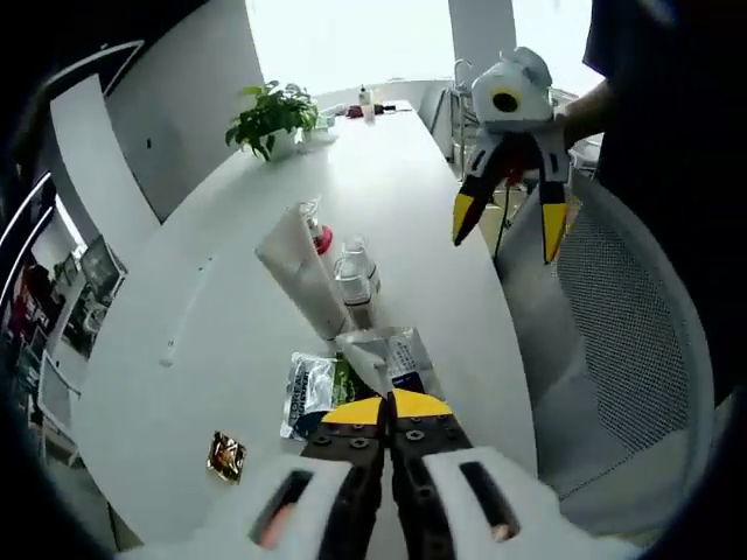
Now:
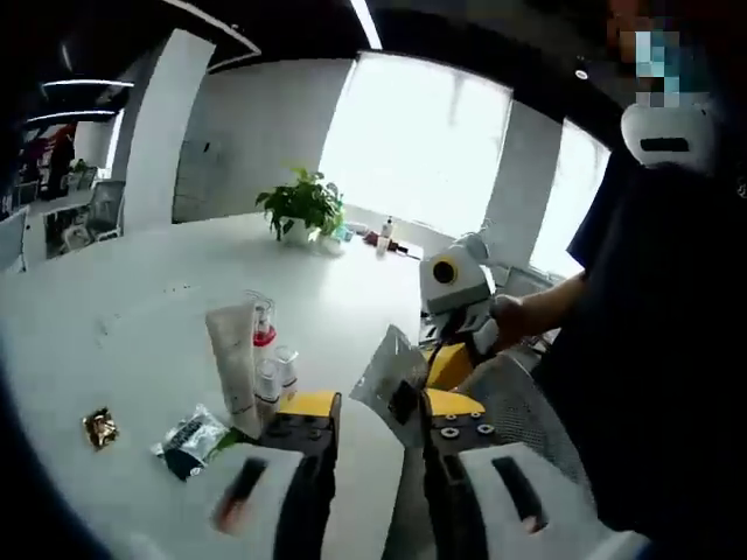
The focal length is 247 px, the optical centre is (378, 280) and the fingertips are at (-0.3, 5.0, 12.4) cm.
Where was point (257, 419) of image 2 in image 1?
[356, 330]
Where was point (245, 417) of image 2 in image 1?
[343, 334]
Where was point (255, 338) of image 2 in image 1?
[316, 247]
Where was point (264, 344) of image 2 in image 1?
[326, 248]
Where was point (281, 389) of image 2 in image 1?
[368, 282]
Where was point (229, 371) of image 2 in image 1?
[308, 297]
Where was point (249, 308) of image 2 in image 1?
[296, 217]
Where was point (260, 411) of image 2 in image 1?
[356, 317]
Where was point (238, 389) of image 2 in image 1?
[326, 310]
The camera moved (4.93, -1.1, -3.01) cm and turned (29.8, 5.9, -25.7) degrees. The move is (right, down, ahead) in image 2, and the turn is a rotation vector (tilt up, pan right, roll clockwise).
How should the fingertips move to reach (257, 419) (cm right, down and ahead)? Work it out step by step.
Match in image 1: (356, 330)
Lens distortion: too large to triangulate
Depth by eye: about 26.0 cm
Right of the camera: about -16.0 cm
Down from the camera: about 18.5 cm
From the fingertips = (right, down, depth) - fingertips = (-16.0, 18.5, 26.0) - (-0.3, 5.0, 12.4) = (-15.7, 13.5, 13.6) cm
Would closing now pinch that exact spot? no
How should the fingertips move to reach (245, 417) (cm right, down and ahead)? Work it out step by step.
Match in image 1: (343, 334)
Lens distortion: too large to triangulate
Depth by eye: about 24.9 cm
Right of the camera: about -17.2 cm
Down from the camera: about 17.8 cm
From the fingertips = (right, down, depth) - fingertips = (-17.2, 17.8, 24.9) - (-0.3, 5.0, 12.4) = (-16.9, 12.8, 12.5) cm
Would closing now pinch that exact spot? no
